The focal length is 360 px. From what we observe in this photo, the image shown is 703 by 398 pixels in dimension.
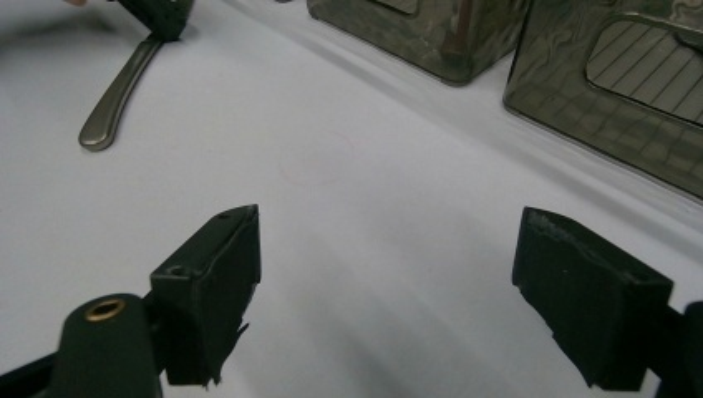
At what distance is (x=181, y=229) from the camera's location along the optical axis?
16.6 centimetres

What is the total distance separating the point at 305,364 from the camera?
125mm

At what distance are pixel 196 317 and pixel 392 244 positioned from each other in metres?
0.098

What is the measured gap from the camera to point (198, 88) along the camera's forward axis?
0.235 m

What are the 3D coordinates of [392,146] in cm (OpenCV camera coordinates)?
(2.1, -2.7, 18.6)

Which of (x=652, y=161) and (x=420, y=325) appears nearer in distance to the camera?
(x=420, y=325)

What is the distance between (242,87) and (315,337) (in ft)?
0.552

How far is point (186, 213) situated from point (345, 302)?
3.55 inches

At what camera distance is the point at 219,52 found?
0.261 meters

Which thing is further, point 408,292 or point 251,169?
point 251,169

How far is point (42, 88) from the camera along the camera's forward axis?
0.251 meters

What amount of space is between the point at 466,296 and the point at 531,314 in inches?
0.89

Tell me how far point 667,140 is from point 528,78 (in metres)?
0.063

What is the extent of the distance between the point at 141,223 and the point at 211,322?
0.128 meters

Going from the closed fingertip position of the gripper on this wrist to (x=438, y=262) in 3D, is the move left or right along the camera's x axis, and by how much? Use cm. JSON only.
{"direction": "right", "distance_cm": 2.6}

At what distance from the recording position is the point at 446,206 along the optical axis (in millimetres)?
159

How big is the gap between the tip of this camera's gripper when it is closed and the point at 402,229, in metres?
0.045

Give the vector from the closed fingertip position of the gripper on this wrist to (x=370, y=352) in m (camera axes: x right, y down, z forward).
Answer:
(-0.002, 0.047, 0.013)

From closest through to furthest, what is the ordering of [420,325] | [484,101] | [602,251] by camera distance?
[602,251]
[420,325]
[484,101]

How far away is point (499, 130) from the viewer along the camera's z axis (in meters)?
0.185

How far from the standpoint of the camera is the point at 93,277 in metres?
0.155

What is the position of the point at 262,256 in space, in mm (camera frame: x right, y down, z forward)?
(-38, 24, 154)

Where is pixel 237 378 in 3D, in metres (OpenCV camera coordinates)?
(-0.039, 0.062, 0.124)

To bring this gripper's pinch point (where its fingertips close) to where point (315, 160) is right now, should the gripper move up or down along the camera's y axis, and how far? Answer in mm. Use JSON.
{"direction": "up", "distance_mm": 26}

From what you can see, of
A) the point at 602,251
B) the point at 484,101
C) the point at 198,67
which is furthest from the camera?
the point at 198,67

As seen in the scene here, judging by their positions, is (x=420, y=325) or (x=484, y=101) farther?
(x=484, y=101)

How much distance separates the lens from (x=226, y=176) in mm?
184
